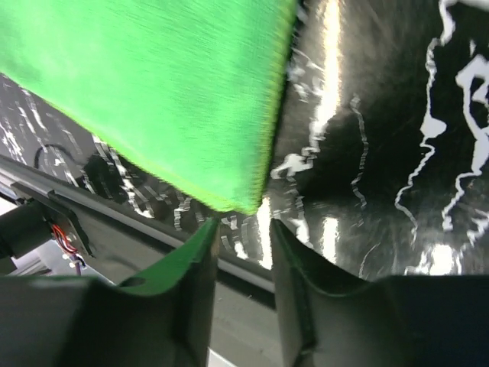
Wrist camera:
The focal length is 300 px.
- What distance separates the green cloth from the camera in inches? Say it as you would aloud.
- Six inches.
